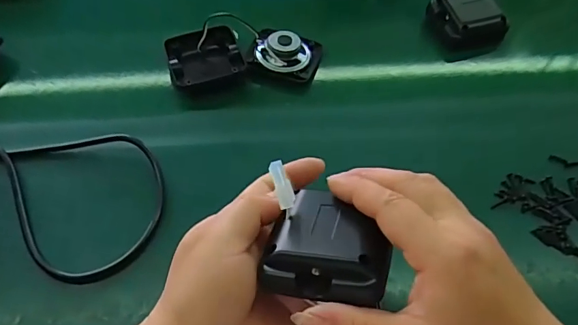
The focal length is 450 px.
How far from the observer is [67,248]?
0.33 meters

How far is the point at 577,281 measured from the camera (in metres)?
0.34

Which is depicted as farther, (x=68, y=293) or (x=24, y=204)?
(x=24, y=204)

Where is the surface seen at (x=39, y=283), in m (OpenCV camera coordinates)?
(-0.177, 0.086, 0.314)

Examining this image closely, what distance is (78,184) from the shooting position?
0.36 metres

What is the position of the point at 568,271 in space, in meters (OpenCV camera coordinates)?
(0.212, 0.083, 0.346)

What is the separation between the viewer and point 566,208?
375 millimetres

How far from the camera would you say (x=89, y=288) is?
0.32 m

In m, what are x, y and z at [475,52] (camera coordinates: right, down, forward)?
(0.205, -0.121, 0.502)

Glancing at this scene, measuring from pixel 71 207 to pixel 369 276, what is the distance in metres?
0.25

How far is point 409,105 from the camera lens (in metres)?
0.44

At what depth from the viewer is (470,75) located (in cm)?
43.4

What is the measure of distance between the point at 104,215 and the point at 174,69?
0.525 ft

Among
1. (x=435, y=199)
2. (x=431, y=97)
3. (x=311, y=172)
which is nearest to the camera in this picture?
(x=435, y=199)

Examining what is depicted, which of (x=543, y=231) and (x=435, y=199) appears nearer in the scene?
(x=435, y=199)

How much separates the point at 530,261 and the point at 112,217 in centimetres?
32.6

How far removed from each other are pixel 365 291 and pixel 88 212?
0.782 feet

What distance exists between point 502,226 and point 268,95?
0.799 feet

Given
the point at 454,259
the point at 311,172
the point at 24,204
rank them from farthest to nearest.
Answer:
the point at 24,204 > the point at 311,172 > the point at 454,259

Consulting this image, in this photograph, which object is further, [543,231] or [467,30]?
[467,30]

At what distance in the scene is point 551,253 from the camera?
353 mm

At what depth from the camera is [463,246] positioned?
7.92 inches

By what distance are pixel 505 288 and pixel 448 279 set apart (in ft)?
0.09
